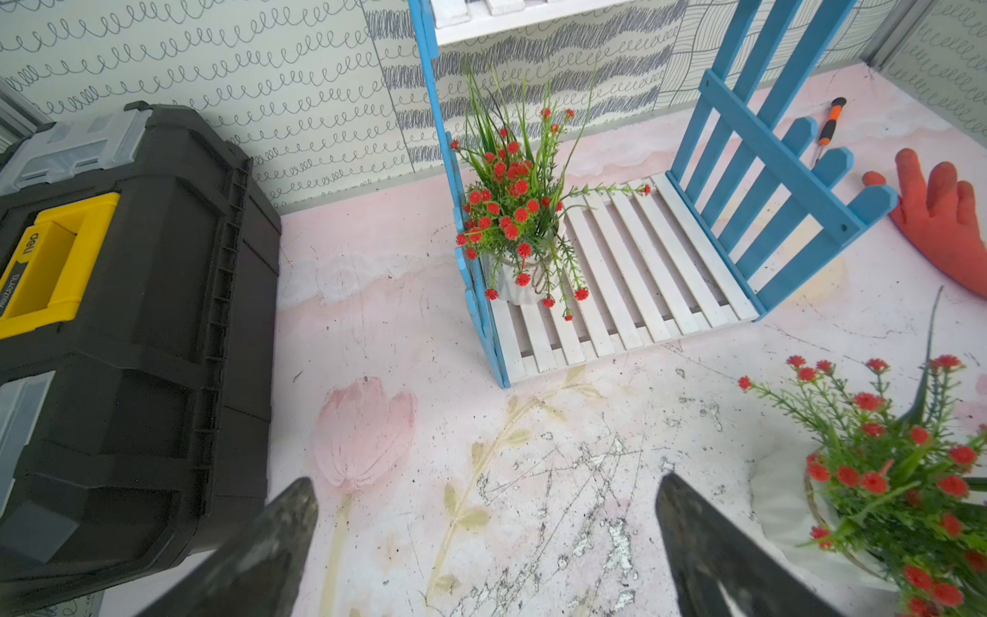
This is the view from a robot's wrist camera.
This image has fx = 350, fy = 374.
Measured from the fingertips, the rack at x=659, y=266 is 37 centimeters away.
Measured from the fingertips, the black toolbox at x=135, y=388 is 28 centimeters away.
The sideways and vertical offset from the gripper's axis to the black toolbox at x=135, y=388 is 24 centimeters left and 7 centimeters down.
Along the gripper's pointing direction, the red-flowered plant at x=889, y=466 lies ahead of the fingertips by 6 centimeters.
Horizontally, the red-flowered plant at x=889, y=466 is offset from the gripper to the right.
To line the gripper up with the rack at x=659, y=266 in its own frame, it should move 20 centimeters right and 6 centimeters down.
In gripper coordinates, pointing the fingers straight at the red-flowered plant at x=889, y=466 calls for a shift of 21 centimeters right and 6 centimeters down.
